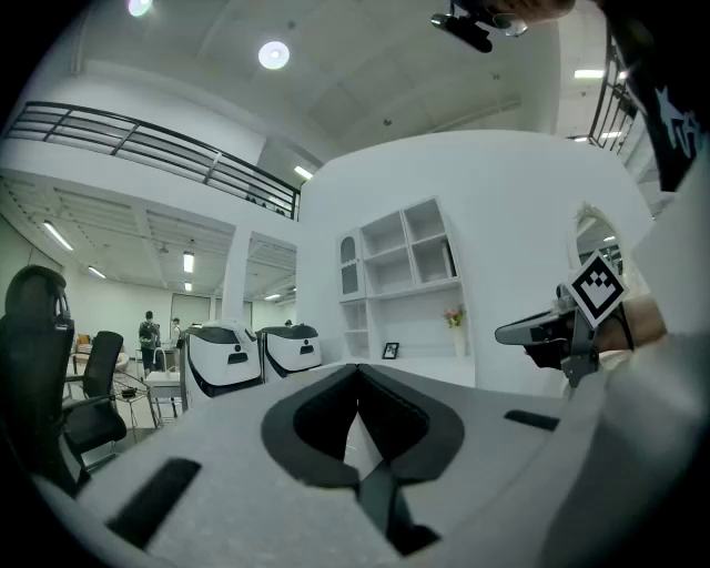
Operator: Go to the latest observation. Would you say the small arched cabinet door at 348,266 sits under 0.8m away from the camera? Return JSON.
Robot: {"result": false}
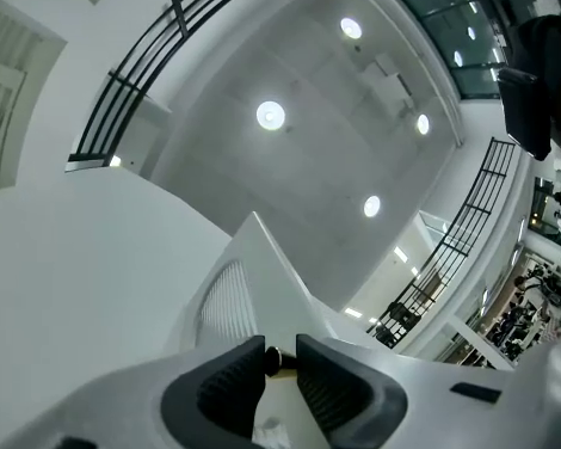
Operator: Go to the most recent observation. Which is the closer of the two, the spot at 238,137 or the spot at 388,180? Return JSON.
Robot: {"result": "spot at 238,137"}
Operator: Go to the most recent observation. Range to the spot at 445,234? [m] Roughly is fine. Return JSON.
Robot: {"result_m": 3.6}
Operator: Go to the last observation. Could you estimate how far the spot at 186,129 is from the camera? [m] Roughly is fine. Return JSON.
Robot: {"result_m": 3.1}
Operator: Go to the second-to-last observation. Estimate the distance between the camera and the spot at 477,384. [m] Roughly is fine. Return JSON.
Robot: {"result_m": 0.9}
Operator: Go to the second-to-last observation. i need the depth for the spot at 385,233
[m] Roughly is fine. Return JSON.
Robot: {"result_m": 1.6}
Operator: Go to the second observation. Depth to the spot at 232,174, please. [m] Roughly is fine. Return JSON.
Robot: {"result_m": 4.3}
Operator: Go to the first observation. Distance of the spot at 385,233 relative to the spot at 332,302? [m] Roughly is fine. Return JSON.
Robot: {"result_m": 0.9}
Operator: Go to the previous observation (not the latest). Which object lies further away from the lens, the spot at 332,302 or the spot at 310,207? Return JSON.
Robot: {"result": "spot at 310,207"}
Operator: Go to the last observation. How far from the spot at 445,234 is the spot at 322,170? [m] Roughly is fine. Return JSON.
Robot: {"result_m": 3.6}
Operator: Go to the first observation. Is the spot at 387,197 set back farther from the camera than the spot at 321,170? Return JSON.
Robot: {"result": false}
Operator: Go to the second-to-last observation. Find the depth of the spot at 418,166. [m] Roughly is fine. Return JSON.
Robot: {"result_m": 1.4}
